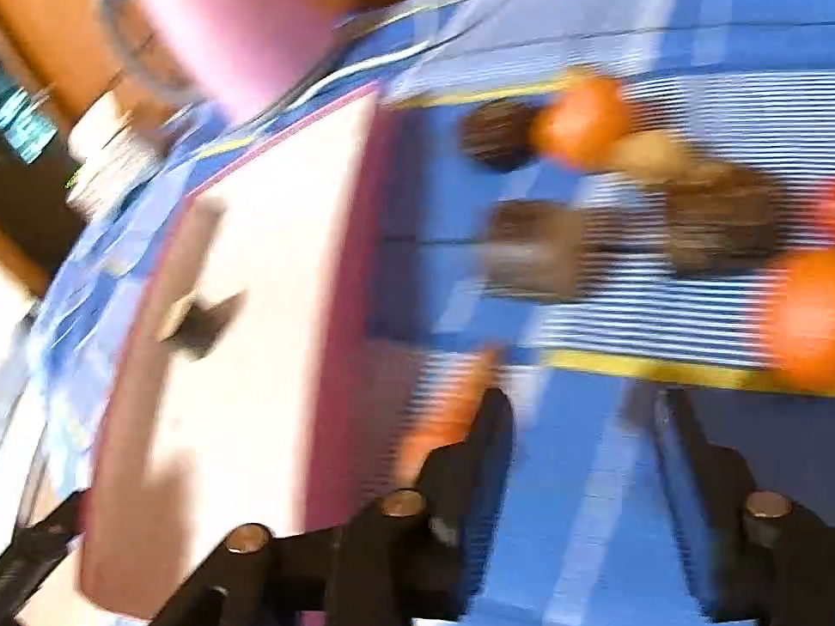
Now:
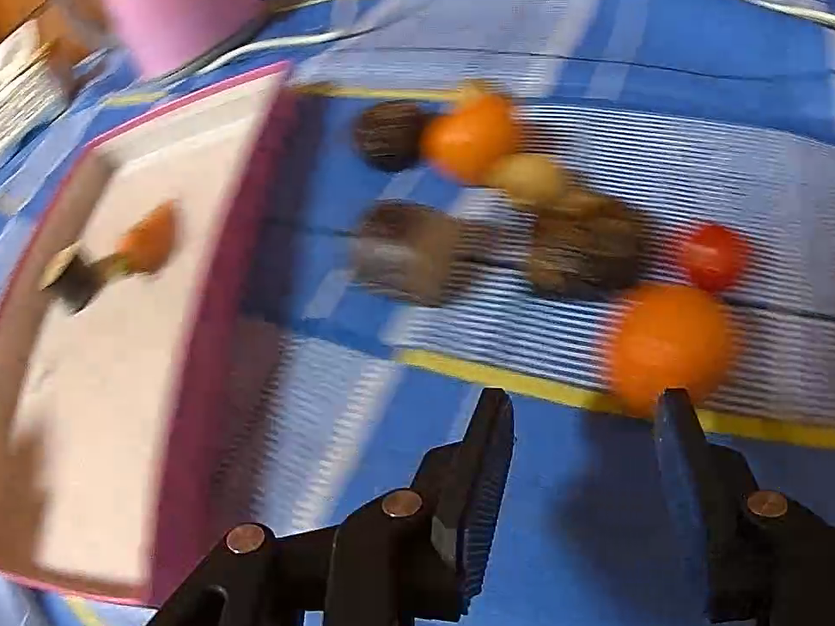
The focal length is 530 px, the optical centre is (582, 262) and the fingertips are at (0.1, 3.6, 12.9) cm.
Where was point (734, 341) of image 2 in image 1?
out of view
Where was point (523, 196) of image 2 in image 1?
[648, 176]
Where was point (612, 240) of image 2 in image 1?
[748, 209]
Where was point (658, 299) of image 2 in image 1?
[804, 264]
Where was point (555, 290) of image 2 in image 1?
[697, 269]
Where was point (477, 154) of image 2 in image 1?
[591, 140]
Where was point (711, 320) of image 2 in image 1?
out of view
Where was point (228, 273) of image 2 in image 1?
[352, 296]
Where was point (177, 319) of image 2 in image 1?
[304, 350]
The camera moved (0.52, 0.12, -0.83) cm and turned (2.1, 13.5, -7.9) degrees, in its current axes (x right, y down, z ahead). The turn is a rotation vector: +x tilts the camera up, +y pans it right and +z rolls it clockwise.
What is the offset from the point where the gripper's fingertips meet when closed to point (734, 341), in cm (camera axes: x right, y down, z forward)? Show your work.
Match in image 1: out of view, so can't triangulate
Depth by eye ≈ 14.1 cm
Right of the camera ≈ 4.2 cm
Down from the camera ≈ 2.2 cm
Offset = (right, down, depth) − fingertips = (4.2, 2.2, 14.1) − (0.1, 3.6, 12.9) = (4.1, -1.4, 1.2) cm
Is that point where the fingertips would close? no
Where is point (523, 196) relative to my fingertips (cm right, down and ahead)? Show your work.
Match in image 1: (648, 176)
Lens distortion: too large to triangulate
Depth by eye ≈ 20.6 cm
Right of the camera = (x − centre x) × depth / focal length = (523 − 582) × 20.6 / 530 = -2.3 cm
Down from the camera = (y − centre y) × depth / focal length = (196 − 262) × 20.6 / 530 = -2.6 cm
Offset = (right, down, depth) − fingertips = (-2.3, -2.6, 20.6) − (0.1, 3.6, 12.9) = (-2.4, -6.2, 7.7) cm
Is that point where the fingertips would close? no
